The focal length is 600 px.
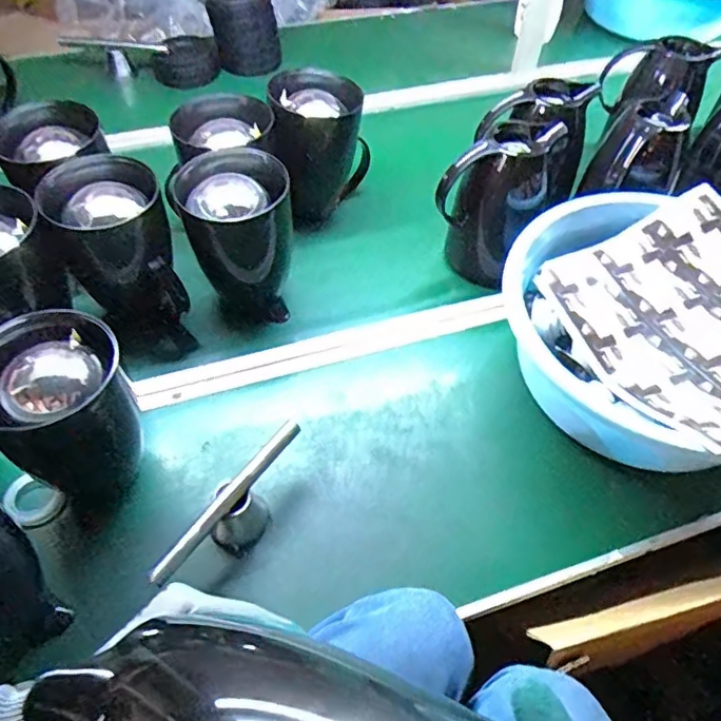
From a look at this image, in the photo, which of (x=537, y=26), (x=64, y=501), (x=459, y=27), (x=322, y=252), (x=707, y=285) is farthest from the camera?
(x=459, y=27)

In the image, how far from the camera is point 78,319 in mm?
541

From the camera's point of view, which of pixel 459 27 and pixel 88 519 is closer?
pixel 88 519

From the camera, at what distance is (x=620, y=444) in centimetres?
63.2

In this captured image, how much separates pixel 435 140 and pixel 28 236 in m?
0.908

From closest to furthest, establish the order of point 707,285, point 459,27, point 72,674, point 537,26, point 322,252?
point 72,674
point 707,285
point 322,252
point 537,26
point 459,27

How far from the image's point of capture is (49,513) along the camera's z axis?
0.625 metres

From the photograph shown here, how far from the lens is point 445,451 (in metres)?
0.685

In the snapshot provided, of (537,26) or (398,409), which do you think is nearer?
(398,409)

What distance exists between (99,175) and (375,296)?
376 millimetres

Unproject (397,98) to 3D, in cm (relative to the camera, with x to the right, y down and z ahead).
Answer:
(7.3, -51.0, 116.5)

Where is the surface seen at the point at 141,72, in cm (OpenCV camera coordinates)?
(-41.0, -54.1, 112.2)

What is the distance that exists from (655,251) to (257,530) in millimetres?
583

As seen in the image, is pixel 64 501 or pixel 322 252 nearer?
pixel 64 501

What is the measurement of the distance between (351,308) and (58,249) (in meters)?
0.360

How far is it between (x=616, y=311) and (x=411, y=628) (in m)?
0.458

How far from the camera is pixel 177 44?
44.99 inches

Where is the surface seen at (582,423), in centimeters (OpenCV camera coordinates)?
(24.4, 6.9, 65.7)

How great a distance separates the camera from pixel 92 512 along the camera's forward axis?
0.640 m

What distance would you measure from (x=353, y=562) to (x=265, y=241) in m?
0.379

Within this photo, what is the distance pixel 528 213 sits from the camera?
78.0 centimetres

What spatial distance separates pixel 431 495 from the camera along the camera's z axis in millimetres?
649

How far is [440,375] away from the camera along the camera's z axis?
74.7 cm
